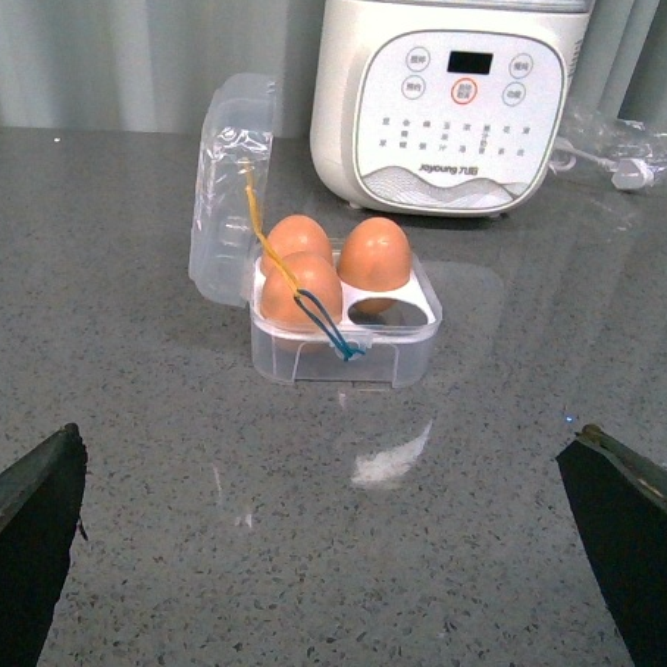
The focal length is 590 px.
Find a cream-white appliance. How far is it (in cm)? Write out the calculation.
Position in the image: (445, 65)
Endpoints: (317, 75), (566, 91)
Apparent span = √((566 - 317)² + (91 - 75)²) = 250 px
Physical span ≈ 19.0 cm
Depth = focal length · physical span / apparent span = 590 · 19.0 / 250 = 44.8 cm
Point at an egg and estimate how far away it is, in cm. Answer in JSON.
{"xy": [296, 234], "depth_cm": 32.6}
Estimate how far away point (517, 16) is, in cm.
40.3
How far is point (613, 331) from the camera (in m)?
0.372
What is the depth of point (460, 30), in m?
0.405
